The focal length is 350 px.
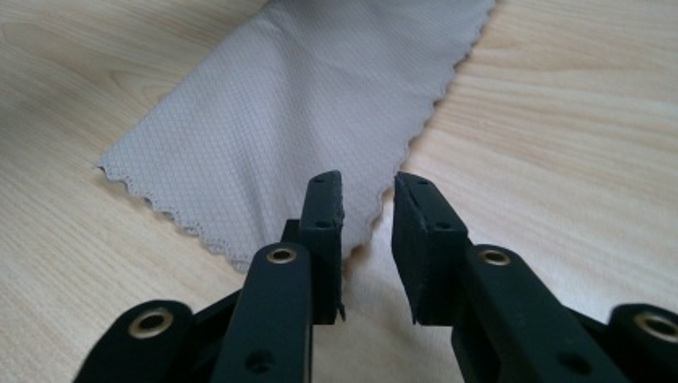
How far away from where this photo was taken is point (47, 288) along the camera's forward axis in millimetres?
136

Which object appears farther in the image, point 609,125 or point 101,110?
point 101,110

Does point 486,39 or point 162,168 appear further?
point 486,39

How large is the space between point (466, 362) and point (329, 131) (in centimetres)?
12.1

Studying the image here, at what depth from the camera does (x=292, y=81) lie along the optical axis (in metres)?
0.192

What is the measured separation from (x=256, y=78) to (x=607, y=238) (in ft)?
0.578

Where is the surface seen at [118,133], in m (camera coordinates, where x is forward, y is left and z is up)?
(0.181, 0.114, 0.030)

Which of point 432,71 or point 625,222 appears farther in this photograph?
point 432,71

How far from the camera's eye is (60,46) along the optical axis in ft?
0.769

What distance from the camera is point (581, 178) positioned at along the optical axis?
0.143 metres

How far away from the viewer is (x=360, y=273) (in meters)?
0.128

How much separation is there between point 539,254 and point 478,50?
0.399 ft

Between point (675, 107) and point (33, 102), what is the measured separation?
1.095ft

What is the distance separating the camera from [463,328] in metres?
0.072

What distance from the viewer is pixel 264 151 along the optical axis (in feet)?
0.542

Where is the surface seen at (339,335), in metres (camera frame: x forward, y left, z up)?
(0.117, 0.000, -0.048)

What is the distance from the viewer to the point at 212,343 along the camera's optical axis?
0.064 m

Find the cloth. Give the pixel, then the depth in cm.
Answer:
(319, 102), 18.1 cm
